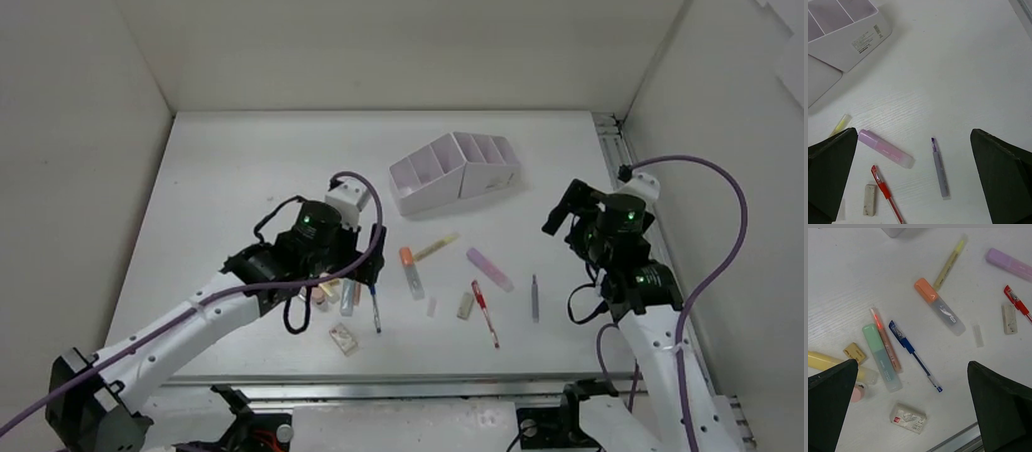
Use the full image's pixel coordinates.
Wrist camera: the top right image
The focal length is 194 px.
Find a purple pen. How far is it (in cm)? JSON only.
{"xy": [939, 168], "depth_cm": 33.5}
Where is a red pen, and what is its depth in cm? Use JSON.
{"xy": [885, 192], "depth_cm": 35.1}
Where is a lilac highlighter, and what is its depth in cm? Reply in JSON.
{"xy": [884, 148], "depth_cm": 36.0}
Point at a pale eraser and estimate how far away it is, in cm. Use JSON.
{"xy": [869, 199], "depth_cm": 35.5}
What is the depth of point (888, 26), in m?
0.40
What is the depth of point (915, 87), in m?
0.38
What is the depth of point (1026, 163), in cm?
7.8
